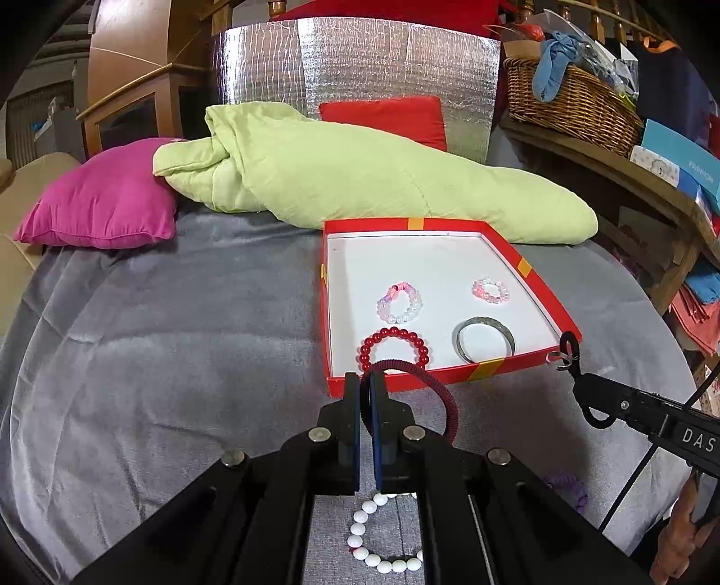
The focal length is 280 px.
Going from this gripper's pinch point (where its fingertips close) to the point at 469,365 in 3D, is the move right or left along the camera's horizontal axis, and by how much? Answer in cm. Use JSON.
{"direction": "right", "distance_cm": 8.9}

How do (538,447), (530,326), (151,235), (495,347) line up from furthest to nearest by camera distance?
(151,235) → (530,326) → (495,347) → (538,447)

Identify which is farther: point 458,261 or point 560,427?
point 458,261

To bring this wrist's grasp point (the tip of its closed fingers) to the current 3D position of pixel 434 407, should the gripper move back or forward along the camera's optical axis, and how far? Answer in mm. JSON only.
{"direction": "forward", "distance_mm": 79}

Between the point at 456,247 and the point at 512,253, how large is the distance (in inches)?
3.41

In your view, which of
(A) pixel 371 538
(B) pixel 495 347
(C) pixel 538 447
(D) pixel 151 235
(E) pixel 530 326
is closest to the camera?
(A) pixel 371 538

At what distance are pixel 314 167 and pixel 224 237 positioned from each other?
0.673 ft

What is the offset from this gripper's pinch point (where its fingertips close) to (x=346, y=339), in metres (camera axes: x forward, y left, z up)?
(0.130, 0.012, 0.006)

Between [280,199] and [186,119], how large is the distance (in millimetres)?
671

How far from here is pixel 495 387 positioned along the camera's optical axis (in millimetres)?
220

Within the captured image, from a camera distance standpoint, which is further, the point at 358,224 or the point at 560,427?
the point at 358,224

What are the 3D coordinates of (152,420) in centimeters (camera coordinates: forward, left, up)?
(18.1, 18.5, -10.0)

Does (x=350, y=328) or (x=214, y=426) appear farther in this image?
(x=350, y=328)

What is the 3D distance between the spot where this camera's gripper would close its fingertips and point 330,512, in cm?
10.4

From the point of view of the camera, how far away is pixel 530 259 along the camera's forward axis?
393mm

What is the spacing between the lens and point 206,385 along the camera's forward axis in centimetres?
21.6

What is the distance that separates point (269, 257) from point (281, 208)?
0.075 m

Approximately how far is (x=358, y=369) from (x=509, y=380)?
0.141 metres

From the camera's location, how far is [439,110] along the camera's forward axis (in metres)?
0.740

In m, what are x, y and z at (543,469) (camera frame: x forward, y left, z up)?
(0.157, -0.148, -0.129)

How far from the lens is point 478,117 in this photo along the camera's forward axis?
0.751 m

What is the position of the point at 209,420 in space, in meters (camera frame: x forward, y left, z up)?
(0.191, 0.124, -0.093)

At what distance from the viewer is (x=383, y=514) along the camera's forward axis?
0.147 metres

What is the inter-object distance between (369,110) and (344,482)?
37.57 inches

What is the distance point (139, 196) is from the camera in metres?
0.328

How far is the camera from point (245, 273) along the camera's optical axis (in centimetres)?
34.8

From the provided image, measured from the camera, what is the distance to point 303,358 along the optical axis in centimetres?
24.6
